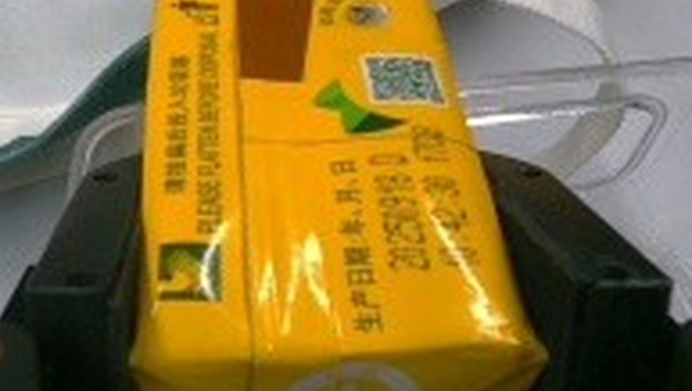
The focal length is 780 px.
What is the distance between the camera and the yellow carton seen at <310, 252>? Answer in a sentence. Answer: That's 6.8 centimetres.
What is the distance between the camera and the spot at pixel <116, 52>? Answer in a sentence. Answer: That's 20.4 centimetres.
What is the distance between the camera and the spot at pixel <435, 195>? Answer in a sentence. Answer: That's 7.4 centimetres.
What is the distance between the camera and the spot at pixel <650, 217>? Answer in a sentence. Answer: That's 24.1 centimetres.
